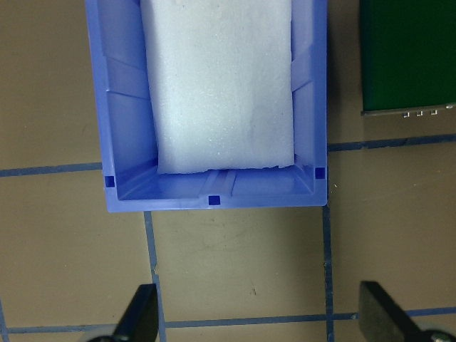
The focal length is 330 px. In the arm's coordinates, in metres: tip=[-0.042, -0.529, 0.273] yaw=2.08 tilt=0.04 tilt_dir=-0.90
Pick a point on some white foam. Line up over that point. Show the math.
White foam: pixel (219, 53)
Where the gripper would land: (249, 190)
Gap right in the image: about -0.033 m
Gap up in the image: about 0.167 m
Image right, in the arm's axes = (cos(yaw), sin(yaw)) = (cos(2.08), sin(2.08)) = (-0.487, 0.873)
Image up, in the arm's axes = (-sin(yaw), cos(yaw)) = (-0.873, -0.487)
Move = gap right * image right + gap up * image up = -0.033 * (-0.487, 0.873) + 0.167 * (-0.873, -0.487) = (-0.130, -0.110) m
New position = tip + move = (-0.042, -0.529) + (-0.130, -0.110) = (-0.172, -0.639) m
Distance to move = sqrt((-0.130)^2 + (-0.110)^2) = 0.170 m
Lined up already (within 0.02 m)? 0.170 >= 0.02, so no
